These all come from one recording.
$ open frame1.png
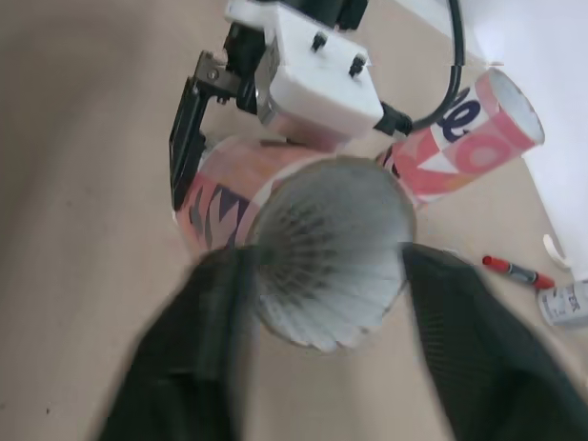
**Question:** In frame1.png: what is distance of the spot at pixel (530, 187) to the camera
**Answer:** 621 millimeters

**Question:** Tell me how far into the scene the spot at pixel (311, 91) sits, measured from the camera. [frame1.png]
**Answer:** 134 millimeters

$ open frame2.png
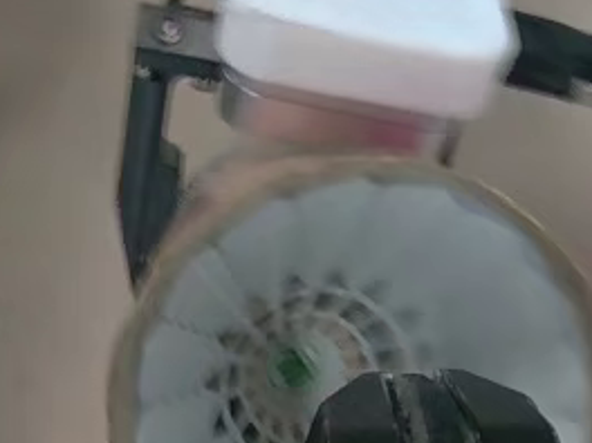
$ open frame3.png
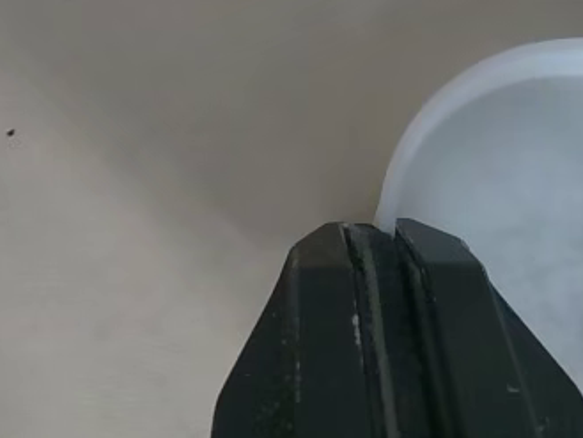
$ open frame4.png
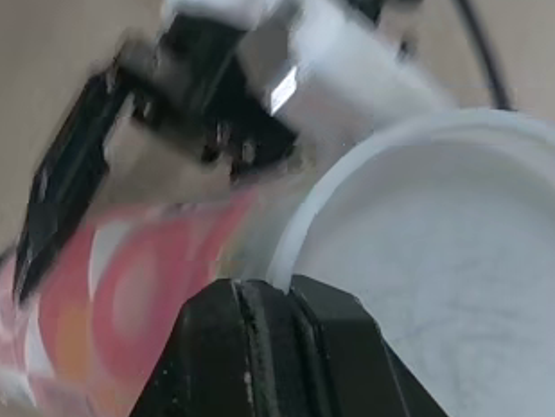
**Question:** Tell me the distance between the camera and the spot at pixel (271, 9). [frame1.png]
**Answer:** 162 millimeters

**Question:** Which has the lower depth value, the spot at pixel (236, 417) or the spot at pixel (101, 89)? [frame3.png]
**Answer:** the spot at pixel (236, 417)

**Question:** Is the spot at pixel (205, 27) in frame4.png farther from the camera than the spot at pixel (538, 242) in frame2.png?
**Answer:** yes

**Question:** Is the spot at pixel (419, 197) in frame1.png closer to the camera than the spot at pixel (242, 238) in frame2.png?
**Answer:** no

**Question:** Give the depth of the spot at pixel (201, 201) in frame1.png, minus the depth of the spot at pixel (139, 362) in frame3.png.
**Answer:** 68 millimeters

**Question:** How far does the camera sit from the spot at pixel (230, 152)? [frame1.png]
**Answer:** 178 millimeters

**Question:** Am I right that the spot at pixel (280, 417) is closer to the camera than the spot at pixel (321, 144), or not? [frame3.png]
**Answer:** yes

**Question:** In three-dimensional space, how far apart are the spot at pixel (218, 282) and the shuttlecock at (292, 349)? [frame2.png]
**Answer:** 22 millimeters

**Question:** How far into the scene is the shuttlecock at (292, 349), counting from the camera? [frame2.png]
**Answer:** 131 millimeters

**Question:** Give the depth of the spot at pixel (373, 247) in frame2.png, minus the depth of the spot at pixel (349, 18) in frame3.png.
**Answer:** 24 millimeters

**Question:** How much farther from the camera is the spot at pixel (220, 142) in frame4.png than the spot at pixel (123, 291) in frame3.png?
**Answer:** 118 millimeters

